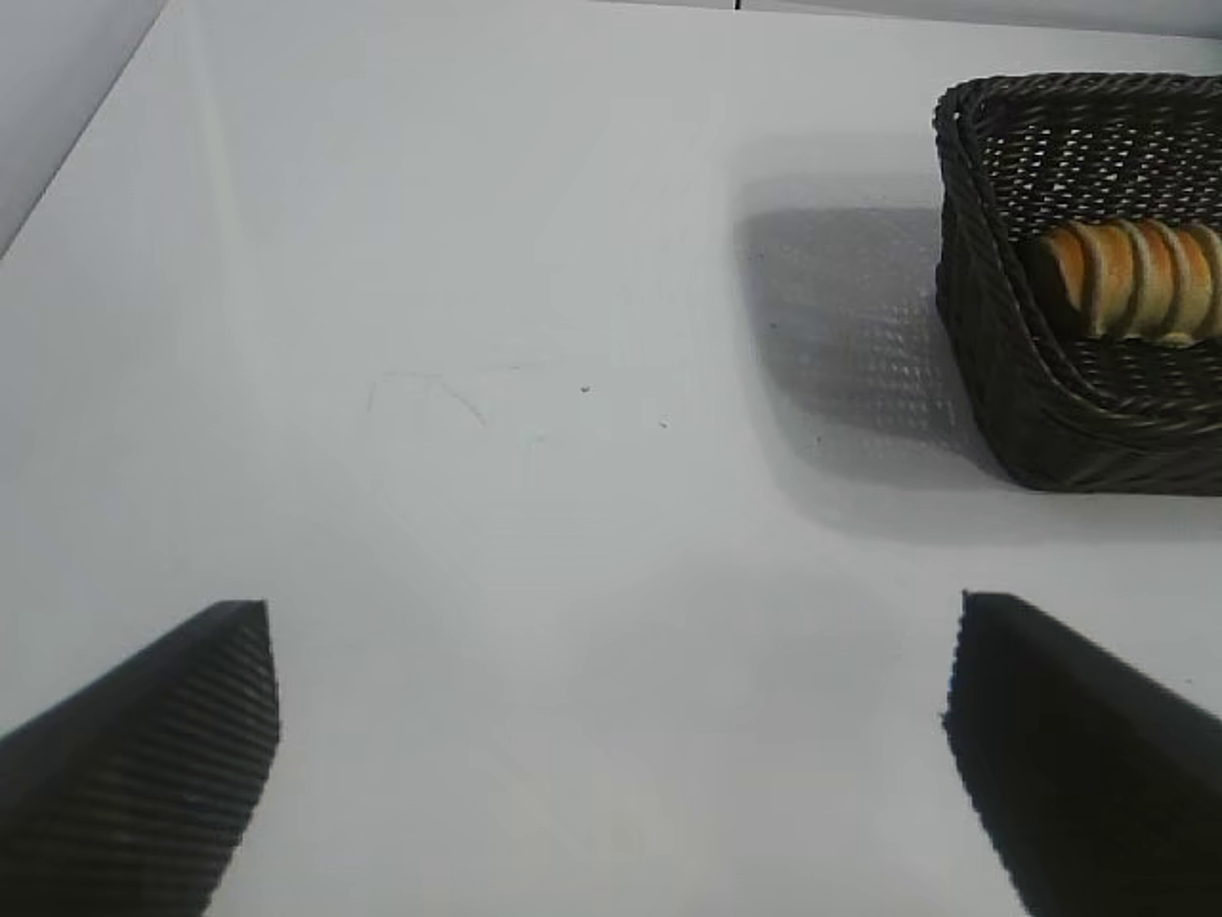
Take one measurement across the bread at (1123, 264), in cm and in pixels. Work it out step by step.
Actual size ≈ 6.2 cm
Edge pixels: (1123, 220), (1123, 339)
Apparent size = 339 − 220 = 119 px
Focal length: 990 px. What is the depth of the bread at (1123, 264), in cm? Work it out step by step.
Depth = focal length × actual size / apparent size = 990 × 6.2 / 119 = 51.6 cm
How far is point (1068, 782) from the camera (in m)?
0.100
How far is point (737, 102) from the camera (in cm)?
62.2
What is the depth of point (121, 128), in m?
0.599
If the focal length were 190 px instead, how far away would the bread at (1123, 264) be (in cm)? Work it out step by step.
Depth = focal length × actual size / apparent size = 190 × 6.2 / 119 = 9.9 cm
